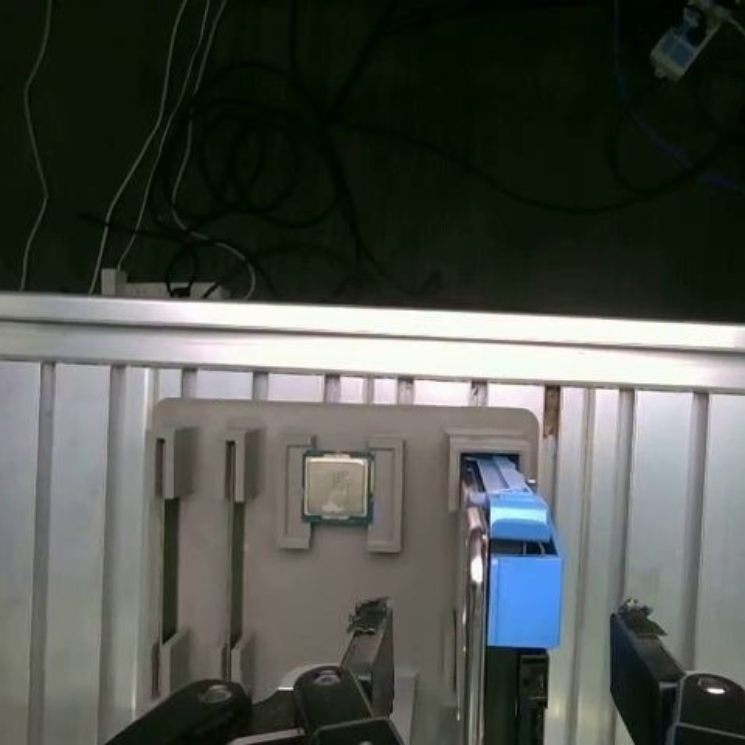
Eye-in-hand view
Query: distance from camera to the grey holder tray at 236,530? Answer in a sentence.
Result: Looking through the camera, the grey holder tray at 236,530 is about 32.1 centimetres away.
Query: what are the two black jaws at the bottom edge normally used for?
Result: gripping and picking up objects
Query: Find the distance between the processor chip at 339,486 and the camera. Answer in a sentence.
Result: In camera coordinates, the processor chip at 339,486 has a depth of 31.6 centimetres.
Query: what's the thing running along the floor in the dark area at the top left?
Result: loose cables
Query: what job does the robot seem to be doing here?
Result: It seems to be picking or placing computer parts in a grey holder.
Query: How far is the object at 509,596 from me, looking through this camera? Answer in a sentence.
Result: The estimated depth of the object at 509,596 from the camera is 17.4 centimetres.
